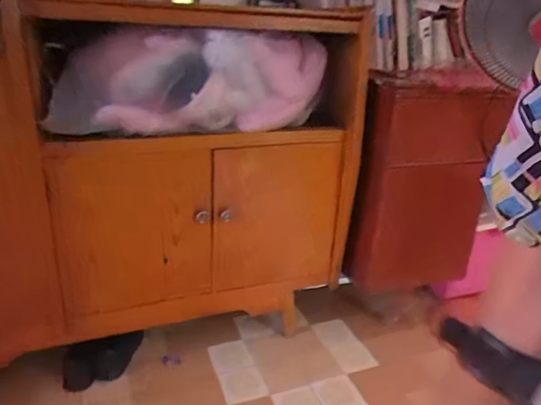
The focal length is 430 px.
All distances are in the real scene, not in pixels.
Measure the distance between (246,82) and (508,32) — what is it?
0.638 meters

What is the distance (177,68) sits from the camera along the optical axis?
989mm

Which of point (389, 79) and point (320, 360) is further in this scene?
point (320, 360)

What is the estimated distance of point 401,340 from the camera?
4.908 feet

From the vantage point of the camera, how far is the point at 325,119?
1.271m

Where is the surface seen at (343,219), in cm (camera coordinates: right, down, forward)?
(24.1, 5.6, 141.8)

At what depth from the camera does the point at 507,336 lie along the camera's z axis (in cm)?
33.9

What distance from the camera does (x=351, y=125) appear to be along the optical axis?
3.886 feet

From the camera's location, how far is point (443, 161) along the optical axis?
132.2 cm

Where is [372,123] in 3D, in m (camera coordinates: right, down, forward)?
(0.284, -0.220, 1.199)

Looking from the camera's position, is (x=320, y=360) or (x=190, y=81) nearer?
(x=190, y=81)

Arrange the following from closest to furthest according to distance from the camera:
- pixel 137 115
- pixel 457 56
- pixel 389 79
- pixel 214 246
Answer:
pixel 137 115 < pixel 389 79 < pixel 214 246 < pixel 457 56

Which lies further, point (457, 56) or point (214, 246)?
point (457, 56)

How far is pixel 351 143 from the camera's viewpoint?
1.239 metres

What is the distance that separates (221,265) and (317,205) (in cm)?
35.3

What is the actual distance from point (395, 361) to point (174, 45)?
3.660 feet

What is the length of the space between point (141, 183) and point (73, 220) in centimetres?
19.7

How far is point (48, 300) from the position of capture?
110.0cm

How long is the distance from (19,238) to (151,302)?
0.376 metres

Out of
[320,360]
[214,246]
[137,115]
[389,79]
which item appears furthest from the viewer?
[320,360]

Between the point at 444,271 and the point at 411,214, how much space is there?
9.96 inches

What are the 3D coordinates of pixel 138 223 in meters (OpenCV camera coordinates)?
(-0.346, 0.054, 1.124)

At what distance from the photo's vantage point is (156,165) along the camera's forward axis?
40.41 inches
